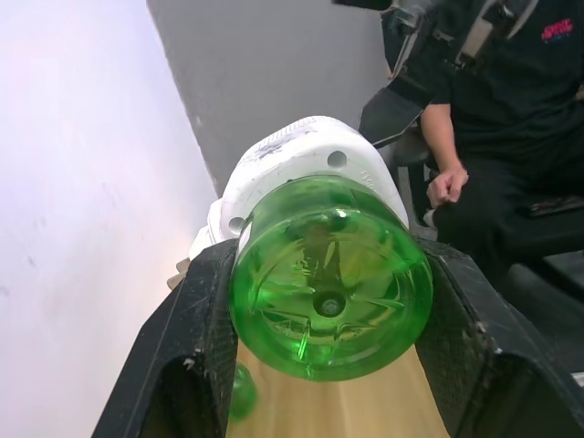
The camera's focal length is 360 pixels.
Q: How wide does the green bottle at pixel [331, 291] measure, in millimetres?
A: 40
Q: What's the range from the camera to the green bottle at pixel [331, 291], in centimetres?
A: 7.7
